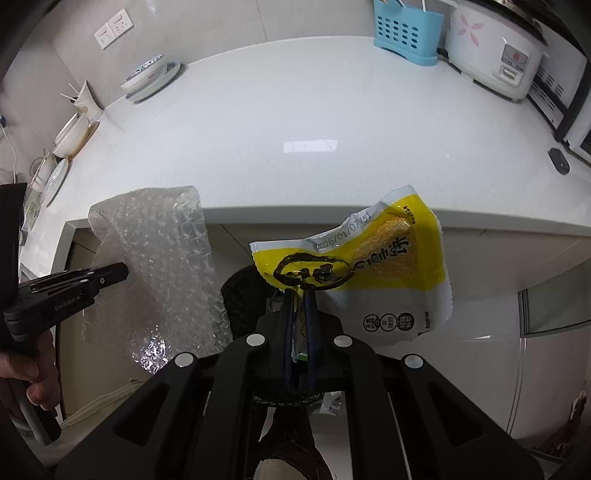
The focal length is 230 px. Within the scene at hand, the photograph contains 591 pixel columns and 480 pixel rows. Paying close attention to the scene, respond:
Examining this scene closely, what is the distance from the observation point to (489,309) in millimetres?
834

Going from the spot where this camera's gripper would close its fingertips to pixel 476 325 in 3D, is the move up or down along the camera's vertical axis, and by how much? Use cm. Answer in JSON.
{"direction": "down", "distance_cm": 38.4}

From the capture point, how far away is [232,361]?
65 millimetres

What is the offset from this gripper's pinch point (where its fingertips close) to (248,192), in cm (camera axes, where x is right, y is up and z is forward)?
(-5.6, 8.7, 10.2)

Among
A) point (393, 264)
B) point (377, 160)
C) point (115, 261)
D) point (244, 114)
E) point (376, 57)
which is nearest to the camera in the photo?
point (393, 264)

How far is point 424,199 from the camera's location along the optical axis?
20.1 centimetres

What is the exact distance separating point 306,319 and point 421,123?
29.2 centimetres

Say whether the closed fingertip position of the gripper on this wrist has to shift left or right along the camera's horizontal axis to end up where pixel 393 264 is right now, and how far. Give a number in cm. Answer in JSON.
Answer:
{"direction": "right", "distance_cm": 4.3}

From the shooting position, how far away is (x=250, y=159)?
25.1 centimetres

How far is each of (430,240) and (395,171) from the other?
0.489ft

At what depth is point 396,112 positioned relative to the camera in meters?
0.26

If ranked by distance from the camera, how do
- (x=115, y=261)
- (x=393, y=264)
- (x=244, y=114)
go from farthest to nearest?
(x=244, y=114) > (x=115, y=261) > (x=393, y=264)

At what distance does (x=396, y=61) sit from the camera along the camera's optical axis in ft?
1.08

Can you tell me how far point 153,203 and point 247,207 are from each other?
9.7cm

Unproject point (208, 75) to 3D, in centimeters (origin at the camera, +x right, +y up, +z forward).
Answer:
(-21.9, 38.9, 39.7)

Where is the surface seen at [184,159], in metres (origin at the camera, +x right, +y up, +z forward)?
(-0.163, 0.114, 0.274)

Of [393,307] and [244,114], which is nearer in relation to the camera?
[393,307]

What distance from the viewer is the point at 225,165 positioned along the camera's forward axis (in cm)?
25.4

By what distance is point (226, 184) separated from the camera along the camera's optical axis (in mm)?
241

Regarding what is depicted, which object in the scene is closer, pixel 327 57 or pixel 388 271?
pixel 388 271

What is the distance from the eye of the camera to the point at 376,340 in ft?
0.36

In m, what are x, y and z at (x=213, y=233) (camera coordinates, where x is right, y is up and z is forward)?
(-0.143, 0.012, 0.353)

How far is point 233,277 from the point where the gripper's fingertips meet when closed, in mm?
320

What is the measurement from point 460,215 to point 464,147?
0.357 ft

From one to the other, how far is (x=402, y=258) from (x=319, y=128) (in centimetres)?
21.6

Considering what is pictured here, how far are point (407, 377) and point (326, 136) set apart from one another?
25.5 centimetres
